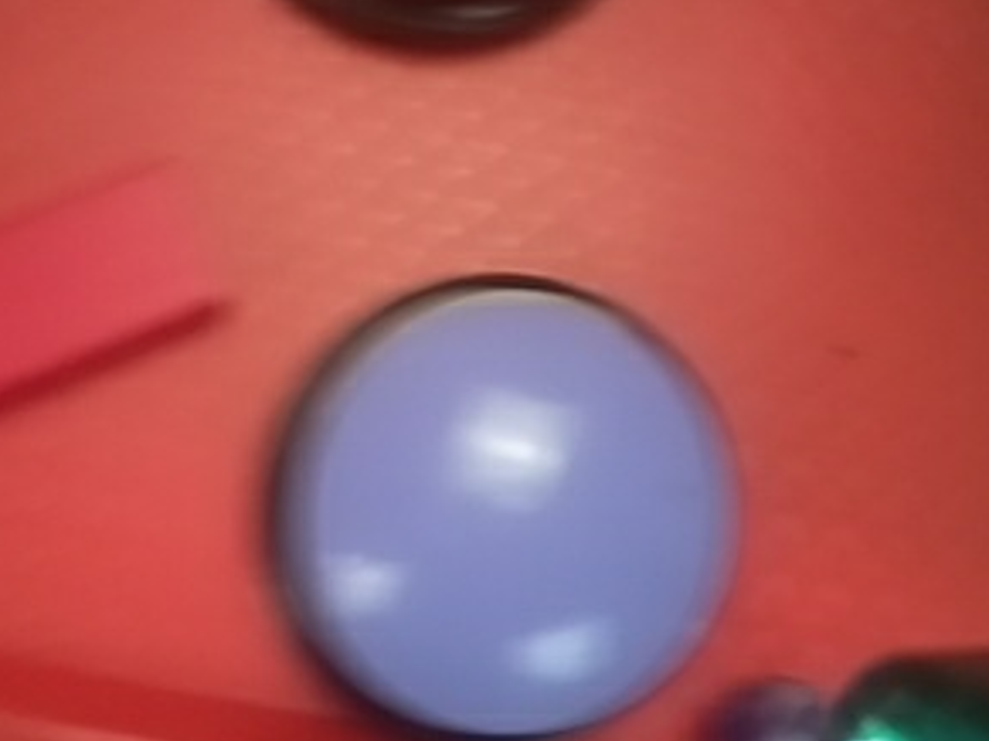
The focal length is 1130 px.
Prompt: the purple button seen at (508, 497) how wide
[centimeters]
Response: 7.8

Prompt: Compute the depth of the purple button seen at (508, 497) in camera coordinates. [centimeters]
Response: 18.4

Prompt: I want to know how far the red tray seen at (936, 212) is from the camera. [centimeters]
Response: 23.1

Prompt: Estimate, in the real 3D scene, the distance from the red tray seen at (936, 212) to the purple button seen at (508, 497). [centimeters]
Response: 11.9

